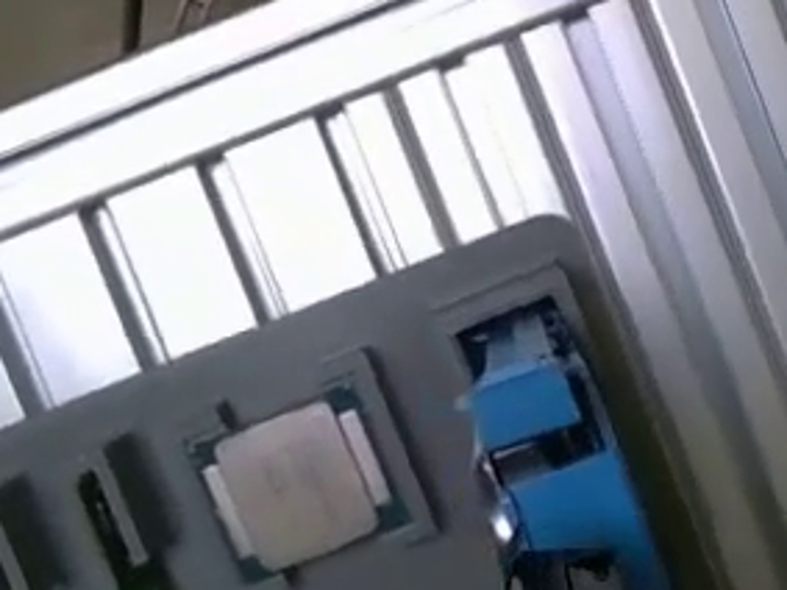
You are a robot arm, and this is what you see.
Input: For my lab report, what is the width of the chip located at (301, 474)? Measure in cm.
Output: 4.9
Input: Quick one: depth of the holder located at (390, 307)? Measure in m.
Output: 0.327
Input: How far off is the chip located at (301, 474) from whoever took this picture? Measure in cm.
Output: 31.6
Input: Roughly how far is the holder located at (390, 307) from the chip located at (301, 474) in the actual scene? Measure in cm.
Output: 5.5
